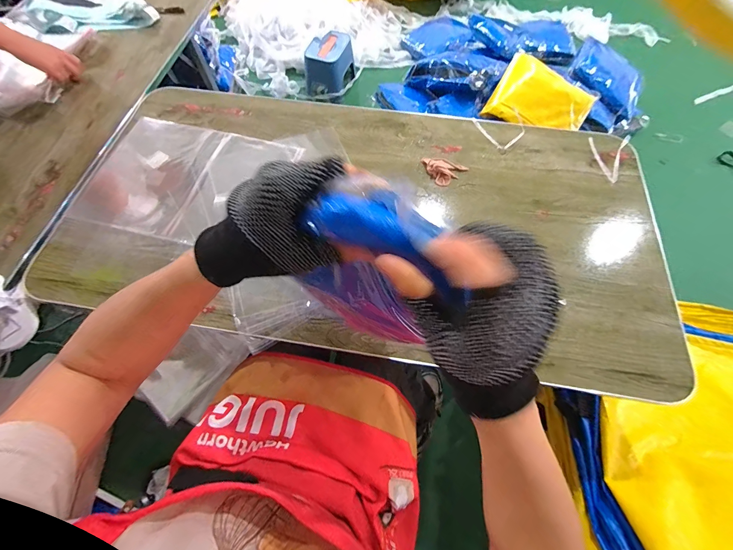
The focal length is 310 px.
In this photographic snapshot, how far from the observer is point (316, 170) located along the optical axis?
202 millimetres

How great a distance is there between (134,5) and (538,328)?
1381 millimetres

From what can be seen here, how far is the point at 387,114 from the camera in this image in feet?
2.563

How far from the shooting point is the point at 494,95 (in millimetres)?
1147

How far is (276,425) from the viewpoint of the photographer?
0.530 metres

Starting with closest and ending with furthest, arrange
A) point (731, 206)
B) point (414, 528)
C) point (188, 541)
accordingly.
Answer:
point (188, 541)
point (414, 528)
point (731, 206)

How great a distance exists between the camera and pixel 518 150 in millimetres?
723

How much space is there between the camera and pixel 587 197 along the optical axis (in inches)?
26.26

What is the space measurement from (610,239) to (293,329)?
0.639 metres

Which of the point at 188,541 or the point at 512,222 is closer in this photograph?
the point at 188,541

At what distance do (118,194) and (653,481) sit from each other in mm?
1203

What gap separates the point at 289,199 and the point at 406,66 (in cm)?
171.6

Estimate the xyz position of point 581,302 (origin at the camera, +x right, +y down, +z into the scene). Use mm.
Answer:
(389, 49, 568)

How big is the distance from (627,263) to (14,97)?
4.735 feet

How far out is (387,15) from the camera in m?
1.715

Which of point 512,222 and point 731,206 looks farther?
point 731,206

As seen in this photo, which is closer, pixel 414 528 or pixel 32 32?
pixel 414 528

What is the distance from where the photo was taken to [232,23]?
1625 millimetres

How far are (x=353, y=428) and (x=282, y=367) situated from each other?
0.530ft

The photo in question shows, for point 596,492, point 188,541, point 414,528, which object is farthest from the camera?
point 596,492

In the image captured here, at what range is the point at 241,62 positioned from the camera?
4.731 feet

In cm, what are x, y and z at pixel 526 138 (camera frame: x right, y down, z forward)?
(37.4, -31.7, 73.3)

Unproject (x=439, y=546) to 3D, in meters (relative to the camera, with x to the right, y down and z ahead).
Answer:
(0.177, 0.655, 0.757)
